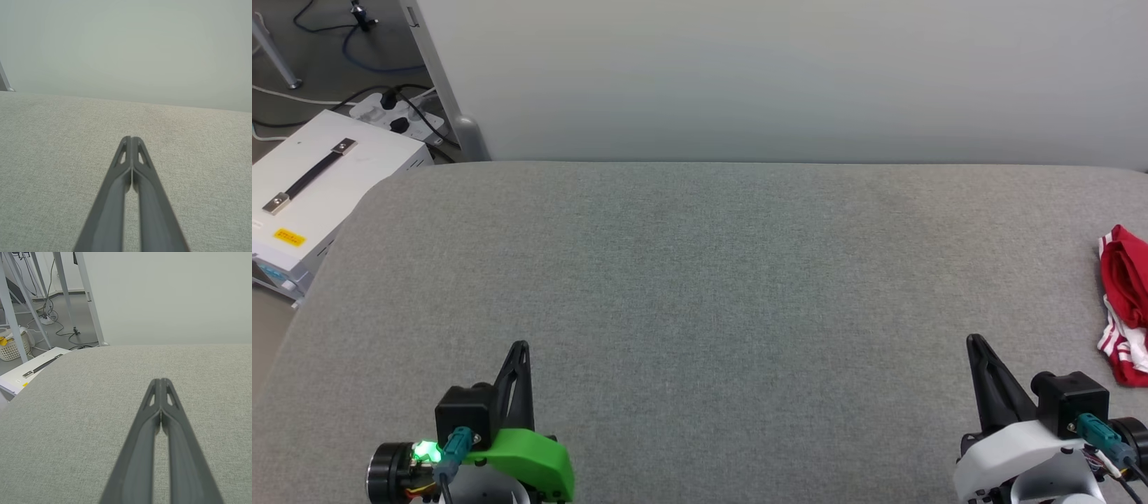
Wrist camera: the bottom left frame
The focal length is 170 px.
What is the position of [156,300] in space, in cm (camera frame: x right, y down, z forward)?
(9.1, -23.7, 50.3)

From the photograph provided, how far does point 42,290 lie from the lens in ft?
8.390

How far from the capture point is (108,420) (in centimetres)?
26.5

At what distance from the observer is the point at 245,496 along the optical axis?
0.511 feet

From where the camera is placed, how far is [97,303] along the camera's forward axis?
55.2 centimetres

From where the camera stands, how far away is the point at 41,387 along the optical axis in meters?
0.374

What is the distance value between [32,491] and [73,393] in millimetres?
161

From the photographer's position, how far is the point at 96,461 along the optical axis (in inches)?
8.71

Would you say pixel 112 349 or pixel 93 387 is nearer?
pixel 93 387

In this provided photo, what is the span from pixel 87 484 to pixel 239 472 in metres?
0.171

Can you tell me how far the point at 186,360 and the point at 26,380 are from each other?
26.51 inches

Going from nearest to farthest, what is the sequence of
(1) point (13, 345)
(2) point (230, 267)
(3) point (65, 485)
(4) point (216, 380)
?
(3) point (65, 485) → (4) point (216, 380) → (2) point (230, 267) → (1) point (13, 345)

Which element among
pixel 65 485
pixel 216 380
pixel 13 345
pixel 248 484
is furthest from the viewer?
pixel 13 345

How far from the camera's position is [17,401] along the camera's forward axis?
0.354 m

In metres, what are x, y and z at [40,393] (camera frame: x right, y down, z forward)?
(-0.163, 0.028, 0.360)

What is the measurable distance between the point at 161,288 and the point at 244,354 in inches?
11.79

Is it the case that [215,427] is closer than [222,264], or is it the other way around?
[215,427]

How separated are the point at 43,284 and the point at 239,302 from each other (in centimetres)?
270.1

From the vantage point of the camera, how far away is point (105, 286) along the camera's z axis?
19.95 inches

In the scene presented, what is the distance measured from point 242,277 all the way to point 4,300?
105.6 cm

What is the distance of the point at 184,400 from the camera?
262 millimetres

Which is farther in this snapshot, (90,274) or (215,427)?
(90,274)

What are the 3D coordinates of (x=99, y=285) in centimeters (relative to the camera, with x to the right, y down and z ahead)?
(-7.8, -27.2, 50.9)
